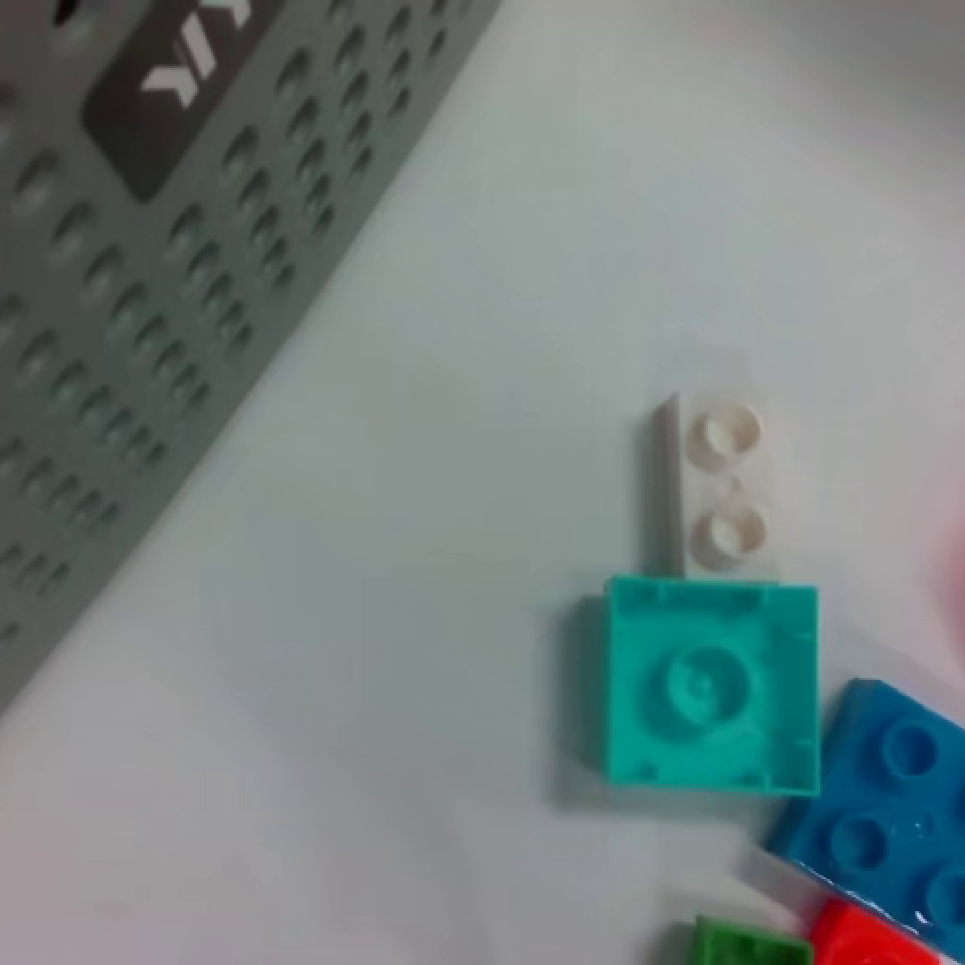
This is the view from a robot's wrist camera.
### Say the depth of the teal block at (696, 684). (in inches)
Approximately 7.6in.

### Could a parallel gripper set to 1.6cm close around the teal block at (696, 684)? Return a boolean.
False

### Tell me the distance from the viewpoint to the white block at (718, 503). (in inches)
Approximately 7.7in.

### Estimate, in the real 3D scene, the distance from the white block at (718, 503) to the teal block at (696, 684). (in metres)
Approximately 0.029m.

